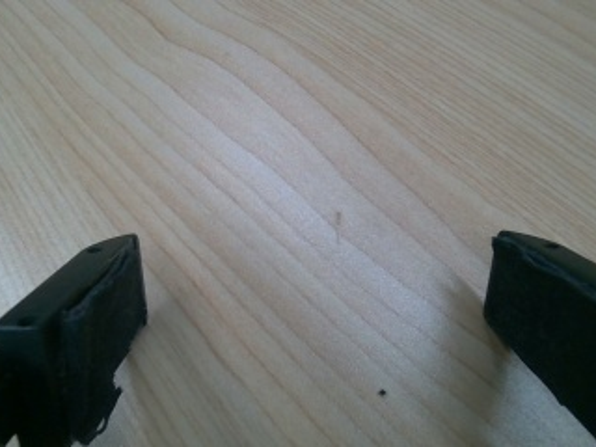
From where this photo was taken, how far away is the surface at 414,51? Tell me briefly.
It's about 14.9 centimetres away.
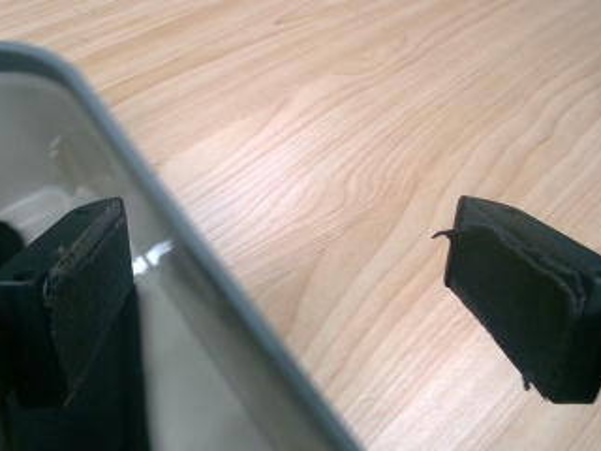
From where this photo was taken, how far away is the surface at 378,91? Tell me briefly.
It's about 29.6 centimetres away.
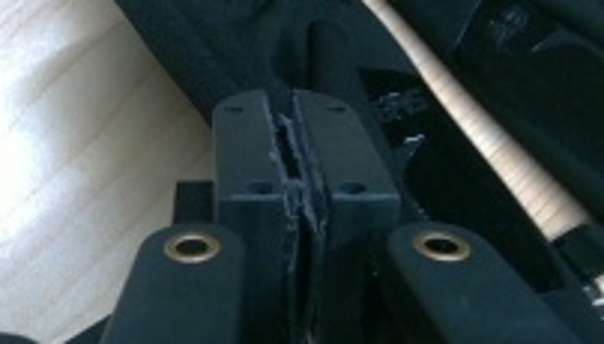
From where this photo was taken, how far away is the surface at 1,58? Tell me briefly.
It's about 15.2 centimetres away.
